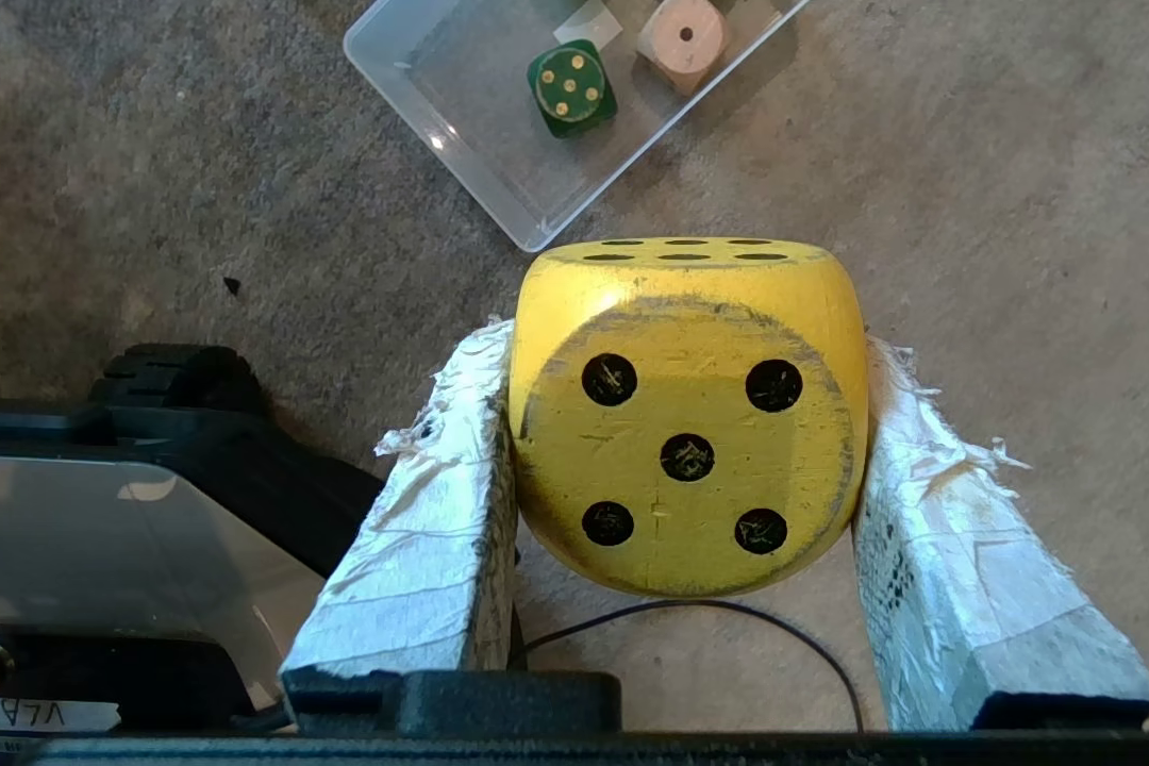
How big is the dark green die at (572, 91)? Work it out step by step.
Actual span: about 5.4 cm
Endpoints: (555, 48), (587, 129)
Span in the image = sqrt((587 - 555)^2 + (129 - 48)^2) = 87 px
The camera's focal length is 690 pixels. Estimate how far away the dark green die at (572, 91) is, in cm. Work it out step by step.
Depth = focal length * actual span / span in the image = 690 * 5.4 / 87 = 42.8 cm
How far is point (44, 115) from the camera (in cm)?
51.5
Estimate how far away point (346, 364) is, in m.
0.564
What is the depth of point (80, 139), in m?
0.520
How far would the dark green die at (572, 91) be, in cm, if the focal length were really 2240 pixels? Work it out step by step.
Depth = focal length * actual span / span in the image = 2240 * 5.4 / 87 = 139.0 cm
